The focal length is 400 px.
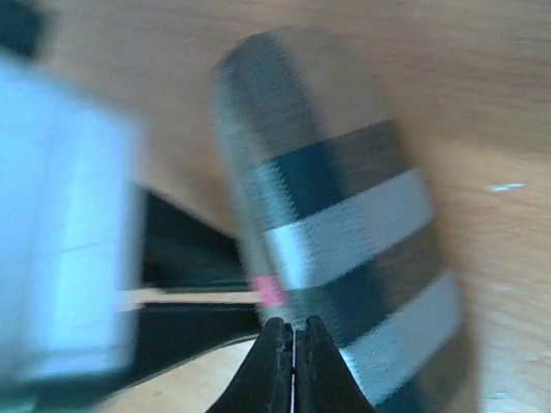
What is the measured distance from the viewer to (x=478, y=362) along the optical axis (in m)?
0.148

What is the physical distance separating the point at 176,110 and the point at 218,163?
3.2 cm

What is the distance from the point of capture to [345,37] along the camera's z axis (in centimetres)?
14.6

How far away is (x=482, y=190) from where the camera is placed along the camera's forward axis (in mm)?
136

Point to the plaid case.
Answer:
(346,227)

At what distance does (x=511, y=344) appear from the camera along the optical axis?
14.2 centimetres

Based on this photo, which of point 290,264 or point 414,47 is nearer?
point 290,264

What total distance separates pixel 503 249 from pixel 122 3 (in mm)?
191

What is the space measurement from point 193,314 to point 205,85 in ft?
0.333

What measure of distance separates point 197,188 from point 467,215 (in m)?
0.114

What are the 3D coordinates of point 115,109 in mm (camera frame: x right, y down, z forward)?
(-79, -48, 198)

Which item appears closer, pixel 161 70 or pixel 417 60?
pixel 417 60

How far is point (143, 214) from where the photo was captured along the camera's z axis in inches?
4.47

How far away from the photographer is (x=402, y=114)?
5.61 inches

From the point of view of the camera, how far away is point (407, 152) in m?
0.142

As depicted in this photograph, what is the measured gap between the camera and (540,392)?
14.1 cm

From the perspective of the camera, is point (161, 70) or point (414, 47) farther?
point (161, 70)

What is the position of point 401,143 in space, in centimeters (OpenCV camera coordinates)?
(4.5, -2.2, 14.0)
